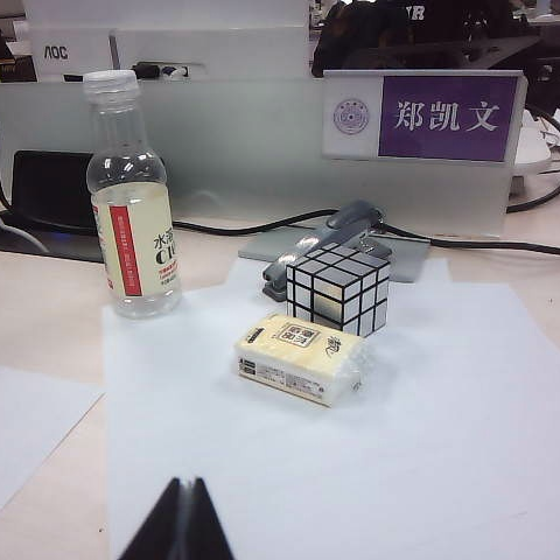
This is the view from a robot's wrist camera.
Horizontally, the paper sheet located at x=9, y=417 is offset from the gripper to the left.
Along the tool axis, the paper sheet located at x=9, y=417 sits beyond the tool tip by 20 cm.
